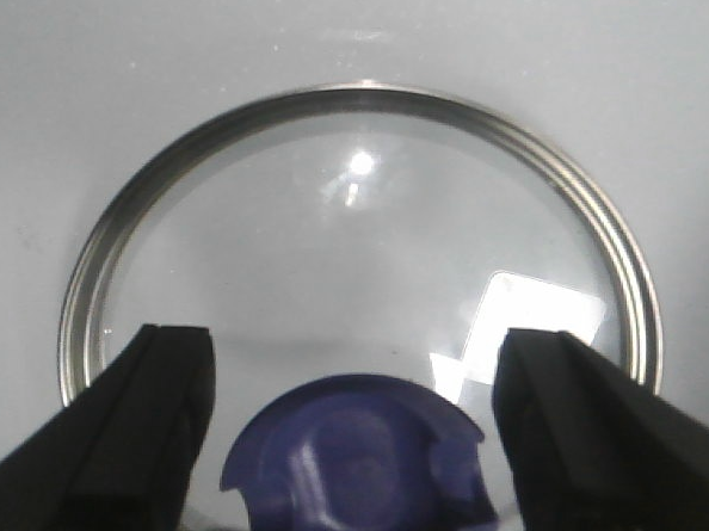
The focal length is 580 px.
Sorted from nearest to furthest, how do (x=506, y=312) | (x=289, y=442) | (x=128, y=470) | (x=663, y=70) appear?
(x=128, y=470), (x=289, y=442), (x=663, y=70), (x=506, y=312)

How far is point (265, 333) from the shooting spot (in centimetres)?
17.7

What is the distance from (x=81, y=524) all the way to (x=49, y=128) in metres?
0.12

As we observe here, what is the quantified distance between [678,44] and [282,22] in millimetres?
103

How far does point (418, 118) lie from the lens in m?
0.16

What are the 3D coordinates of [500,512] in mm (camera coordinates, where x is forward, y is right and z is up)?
(199, 48, -81)

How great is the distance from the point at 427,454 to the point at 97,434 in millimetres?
73

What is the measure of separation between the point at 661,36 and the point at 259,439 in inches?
5.55

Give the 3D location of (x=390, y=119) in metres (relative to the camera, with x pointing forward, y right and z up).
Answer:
(0.157, 0.010, 0.040)

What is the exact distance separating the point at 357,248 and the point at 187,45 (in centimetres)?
7.1

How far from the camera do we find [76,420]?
8.1cm

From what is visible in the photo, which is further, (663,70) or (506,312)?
(506,312)

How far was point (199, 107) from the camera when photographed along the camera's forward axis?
0.16 meters

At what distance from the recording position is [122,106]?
15.6cm

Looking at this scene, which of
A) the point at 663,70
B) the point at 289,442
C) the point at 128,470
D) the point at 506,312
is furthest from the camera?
the point at 506,312

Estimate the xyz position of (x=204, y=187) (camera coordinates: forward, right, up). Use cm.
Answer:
(16.3, -4.2, 2.2)

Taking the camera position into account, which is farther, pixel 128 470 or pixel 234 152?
pixel 234 152

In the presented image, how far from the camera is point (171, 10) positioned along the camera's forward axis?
14.8cm

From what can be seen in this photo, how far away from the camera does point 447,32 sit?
150mm

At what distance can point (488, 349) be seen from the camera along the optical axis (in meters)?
0.18

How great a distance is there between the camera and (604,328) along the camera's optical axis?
0.18 meters

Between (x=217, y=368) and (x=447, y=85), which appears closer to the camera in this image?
(x=447, y=85)

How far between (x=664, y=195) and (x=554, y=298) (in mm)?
42
